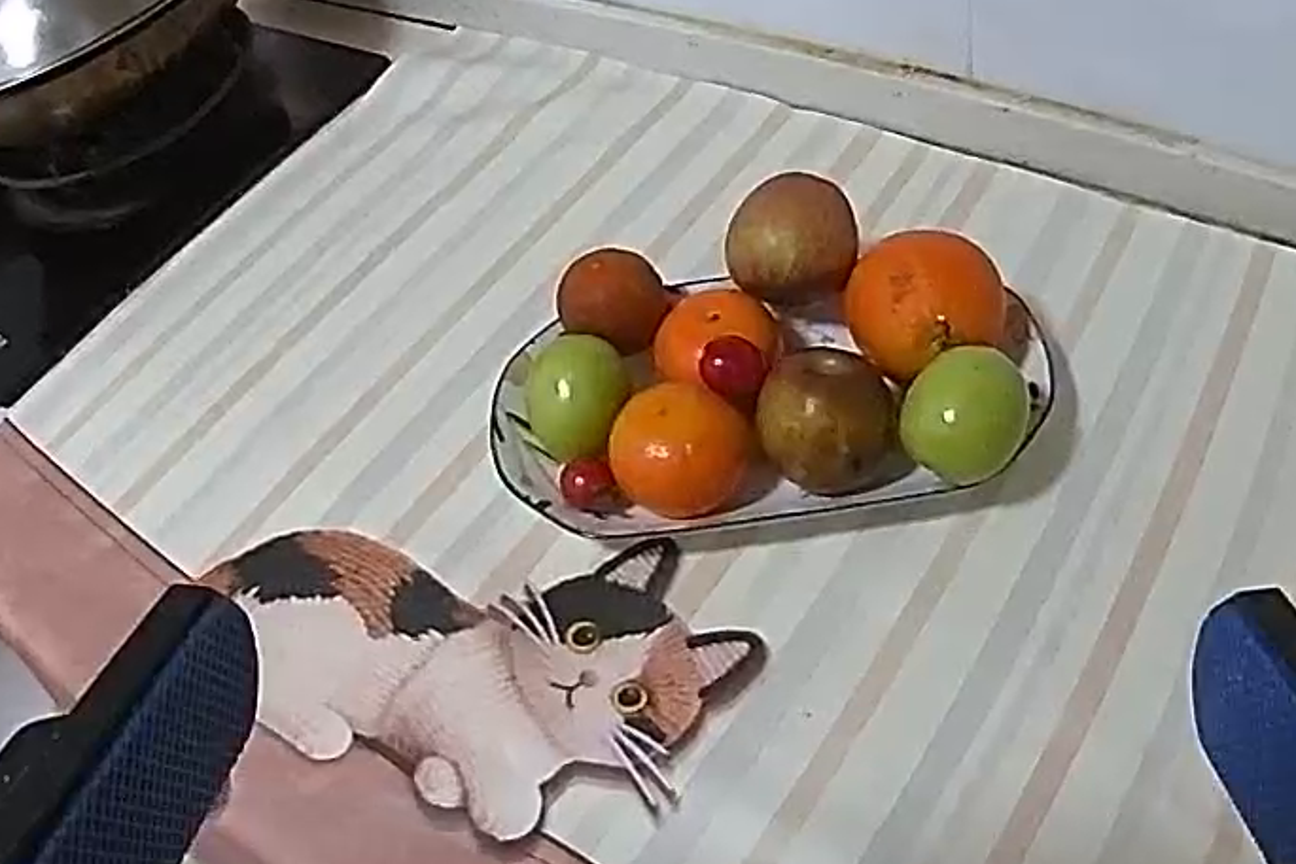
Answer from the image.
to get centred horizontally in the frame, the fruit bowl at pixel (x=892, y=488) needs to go left.
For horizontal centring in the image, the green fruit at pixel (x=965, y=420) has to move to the left.
